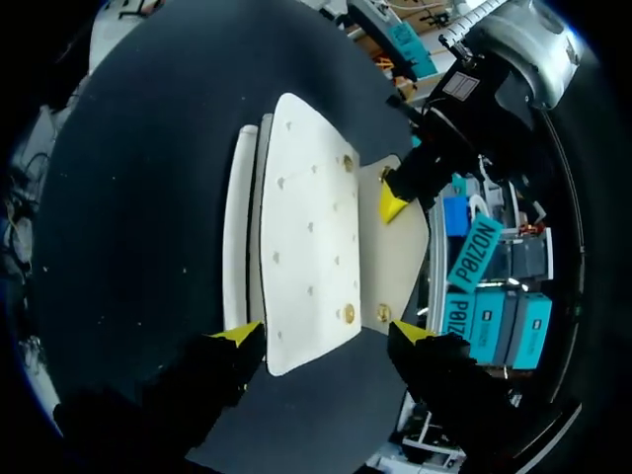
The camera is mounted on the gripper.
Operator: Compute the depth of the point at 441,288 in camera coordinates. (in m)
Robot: 0.859 m.
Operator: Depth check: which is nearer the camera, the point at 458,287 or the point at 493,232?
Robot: The point at 493,232.
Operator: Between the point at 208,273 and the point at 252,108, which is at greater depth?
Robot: The point at 252,108.
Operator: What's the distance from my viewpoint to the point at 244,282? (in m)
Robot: 0.164 m.
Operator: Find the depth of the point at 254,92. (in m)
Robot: 0.183 m.
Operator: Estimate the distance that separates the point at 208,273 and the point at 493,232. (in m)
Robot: 1.004 m.
